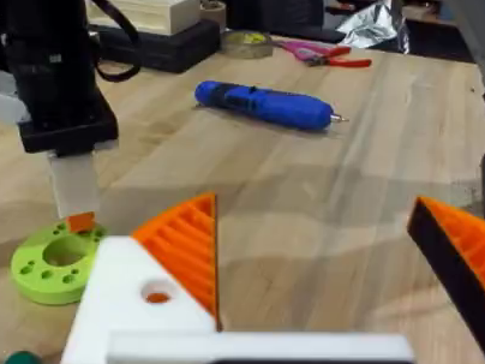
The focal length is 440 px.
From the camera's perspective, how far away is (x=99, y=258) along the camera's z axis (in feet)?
0.485

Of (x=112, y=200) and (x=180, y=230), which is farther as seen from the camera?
(x=112, y=200)

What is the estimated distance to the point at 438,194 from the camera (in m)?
0.507

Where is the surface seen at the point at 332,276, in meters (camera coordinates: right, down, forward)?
(0.079, 0.083, 0.391)

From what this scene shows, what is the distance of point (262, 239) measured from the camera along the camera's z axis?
0.426 m

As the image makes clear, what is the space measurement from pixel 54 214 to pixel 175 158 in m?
0.162

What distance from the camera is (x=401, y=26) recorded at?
5.096 feet

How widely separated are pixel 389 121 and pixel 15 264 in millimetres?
527

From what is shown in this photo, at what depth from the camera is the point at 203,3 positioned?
90.9 centimetres

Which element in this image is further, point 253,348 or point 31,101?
point 31,101

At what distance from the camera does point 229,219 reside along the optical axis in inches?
17.62

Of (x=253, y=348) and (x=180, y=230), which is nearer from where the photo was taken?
(x=253, y=348)

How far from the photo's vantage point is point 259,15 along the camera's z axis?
1.412m

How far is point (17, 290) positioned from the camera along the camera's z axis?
356 millimetres

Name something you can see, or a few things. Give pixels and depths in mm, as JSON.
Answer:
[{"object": "screwdriver", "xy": [263, 105], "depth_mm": 612}]

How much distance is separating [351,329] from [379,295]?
4.7cm

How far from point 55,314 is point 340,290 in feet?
0.769

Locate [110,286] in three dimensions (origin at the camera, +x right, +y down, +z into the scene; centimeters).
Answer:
(-4.2, 3.3, 13.6)
